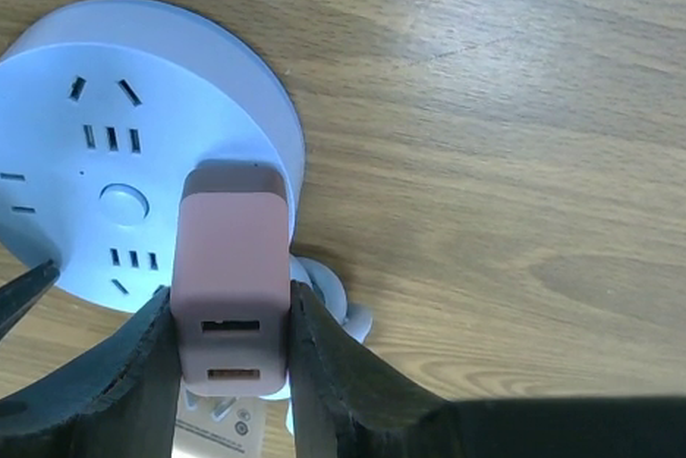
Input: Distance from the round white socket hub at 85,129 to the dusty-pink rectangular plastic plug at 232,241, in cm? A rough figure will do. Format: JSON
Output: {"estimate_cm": 5}
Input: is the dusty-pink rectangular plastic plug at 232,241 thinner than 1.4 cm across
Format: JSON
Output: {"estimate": false}
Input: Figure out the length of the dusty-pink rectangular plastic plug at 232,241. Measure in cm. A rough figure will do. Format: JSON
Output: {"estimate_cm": 6}
